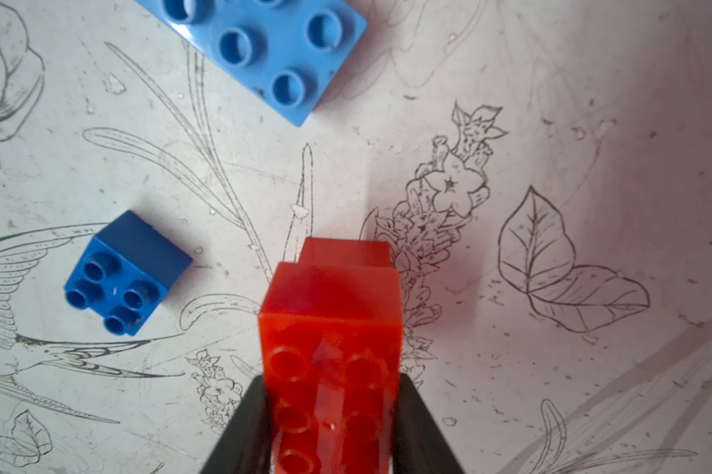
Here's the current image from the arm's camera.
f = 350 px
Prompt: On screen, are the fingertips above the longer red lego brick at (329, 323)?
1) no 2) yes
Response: 1) no

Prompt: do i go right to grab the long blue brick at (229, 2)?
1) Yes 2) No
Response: 2) No

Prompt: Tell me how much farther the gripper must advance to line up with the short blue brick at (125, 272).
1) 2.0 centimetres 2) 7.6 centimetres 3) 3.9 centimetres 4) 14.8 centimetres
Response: 3) 3.9 centimetres

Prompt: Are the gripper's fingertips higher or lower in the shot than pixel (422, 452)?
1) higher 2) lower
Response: 1) higher

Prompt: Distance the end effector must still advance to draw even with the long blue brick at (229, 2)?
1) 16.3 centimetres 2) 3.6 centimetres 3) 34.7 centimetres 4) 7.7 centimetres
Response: 2) 3.6 centimetres

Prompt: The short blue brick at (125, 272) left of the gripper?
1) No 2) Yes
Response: 2) Yes

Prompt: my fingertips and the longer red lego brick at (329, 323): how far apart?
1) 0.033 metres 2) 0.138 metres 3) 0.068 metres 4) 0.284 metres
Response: 1) 0.033 metres

